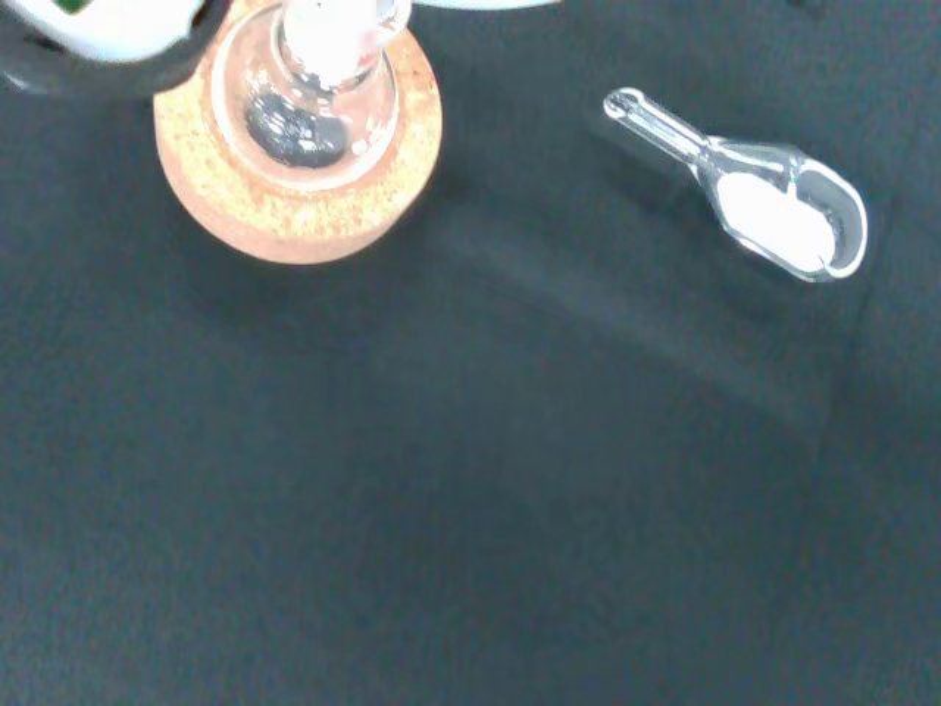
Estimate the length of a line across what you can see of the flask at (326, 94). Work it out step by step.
Physical size: about 4.9 cm
Edge pixels: (212, 94), (397, 94)
Size in pixels = 397 - 212 = 185 px
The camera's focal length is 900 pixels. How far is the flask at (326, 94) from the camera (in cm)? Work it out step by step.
Depth = focal length * physical size / size in pixels = 900 * 4.9 / 185 = 23.8 cm
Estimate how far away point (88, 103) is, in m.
0.259
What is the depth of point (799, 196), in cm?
31.4
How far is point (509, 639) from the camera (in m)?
0.275
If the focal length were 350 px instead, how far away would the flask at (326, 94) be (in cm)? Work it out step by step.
Depth = focal length * physical size / size in pixels = 350 * 4.9 / 185 = 9.3 cm
